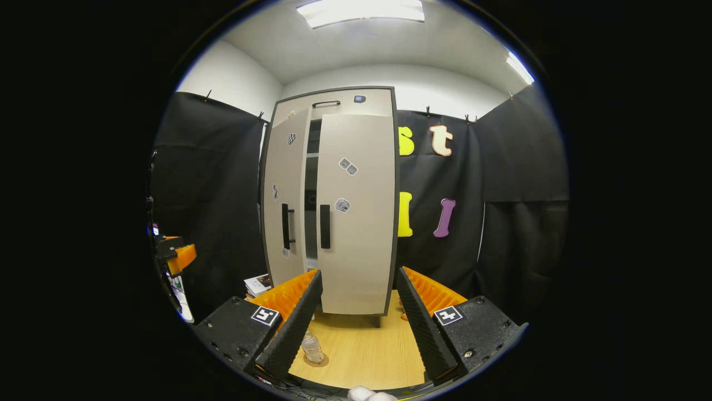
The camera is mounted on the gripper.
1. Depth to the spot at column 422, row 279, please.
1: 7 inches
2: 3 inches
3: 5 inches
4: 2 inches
3: 5 inches
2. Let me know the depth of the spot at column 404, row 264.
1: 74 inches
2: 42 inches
2: 42 inches
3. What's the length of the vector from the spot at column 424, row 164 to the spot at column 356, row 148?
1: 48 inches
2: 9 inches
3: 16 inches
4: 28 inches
4: 28 inches
